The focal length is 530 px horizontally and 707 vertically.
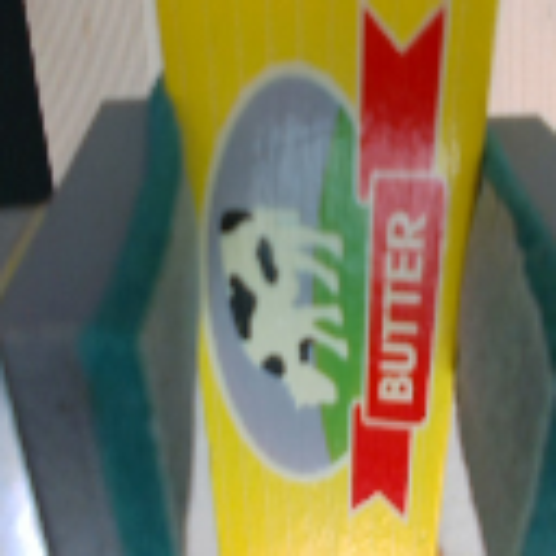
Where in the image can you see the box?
(306, 262)

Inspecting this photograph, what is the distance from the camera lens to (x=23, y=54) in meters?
0.196
